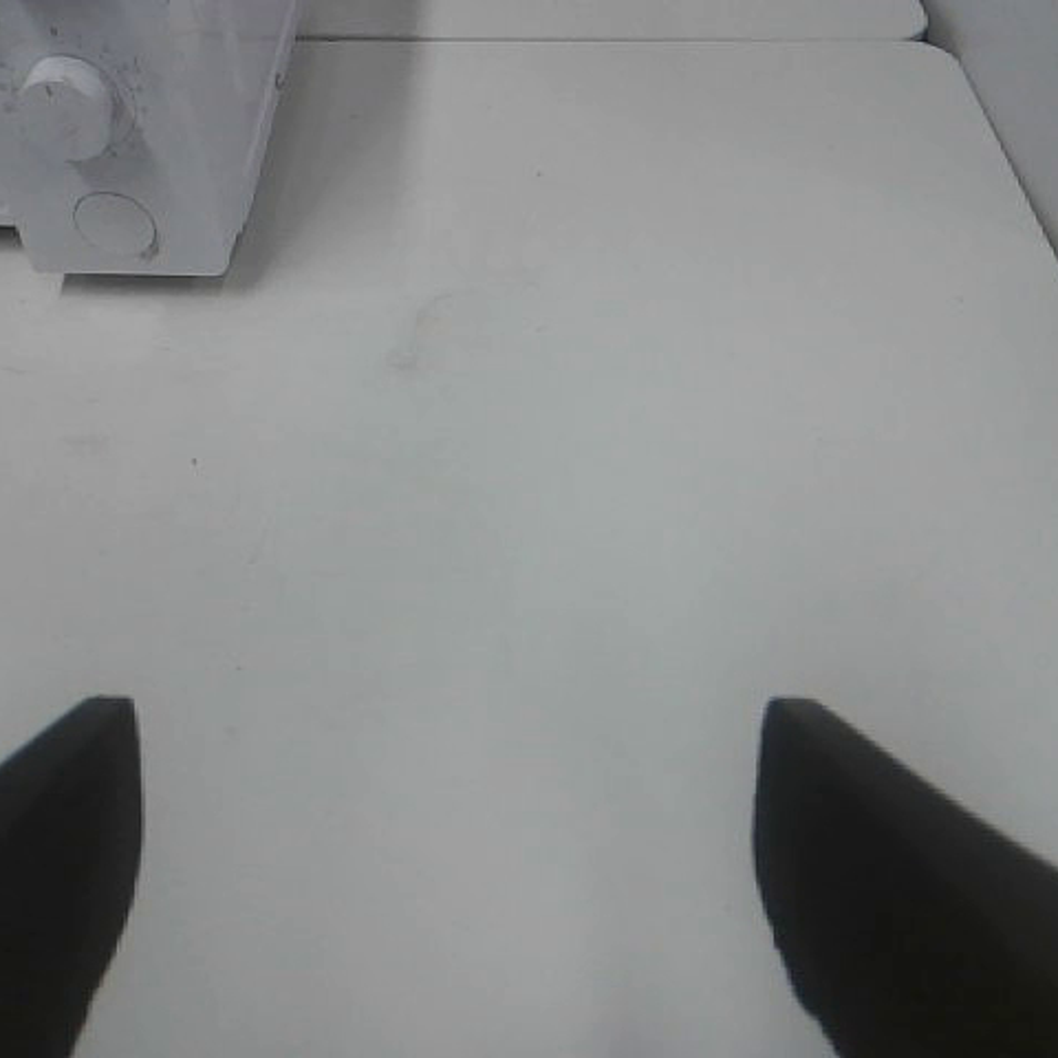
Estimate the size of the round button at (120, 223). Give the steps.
Real span ~ 3.5 cm
Edges: (76, 223), (153, 223)
Span in the image = 153 - 76 = 77 px
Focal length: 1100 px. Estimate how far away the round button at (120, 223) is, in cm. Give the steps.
Depth = focal length * real span / span in the image = 1100 * 3.5 / 77 = 50.0 cm
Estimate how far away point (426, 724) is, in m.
0.383
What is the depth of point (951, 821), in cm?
9.3
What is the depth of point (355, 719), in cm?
38.4
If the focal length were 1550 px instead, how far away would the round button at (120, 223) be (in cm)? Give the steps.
Depth = focal length * real span / span in the image = 1550 * 3.5 / 77 = 70.5 cm
